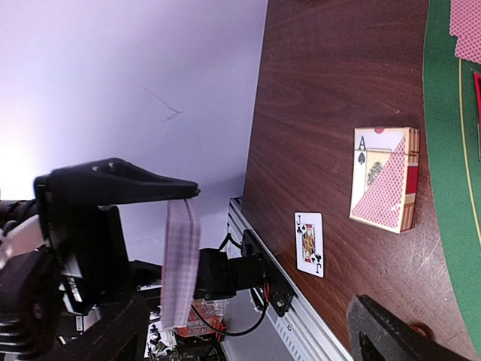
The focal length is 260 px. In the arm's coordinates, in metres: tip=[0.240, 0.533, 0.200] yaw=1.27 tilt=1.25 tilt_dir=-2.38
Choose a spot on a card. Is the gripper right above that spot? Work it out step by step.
Card: pixel (310, 242)
Going straight down, the gripper lands at: (451, 247)
Error right in the image: about -0.205 m
Error up in the image: about -0.020 m
Image right, in the arm's axes = (cos(yaw), sin(yaw)) = (cos(1.27), sin(1.27)) = (0.296, 0.955)
Image up, in the arm's axes = (-sin(yaw), cos(yaw)) = (-0.955, 0.296)
Move = error right * image right + error up * image up = -0.205 * (0.296, 0.955) + (-0.020) * (-0.955, 0.296) = (-0.042, -0.202) m
New position = tip + move = (0.240, 0.533) + (-0.042, -0.202) = (0.198, 0.331) m
Distance to move = sqrt((-0.042)^2 + (-0.202)^2) = 0.206 m
Lined up (within 0.02 m)? 0.206 >= 0.02, so no
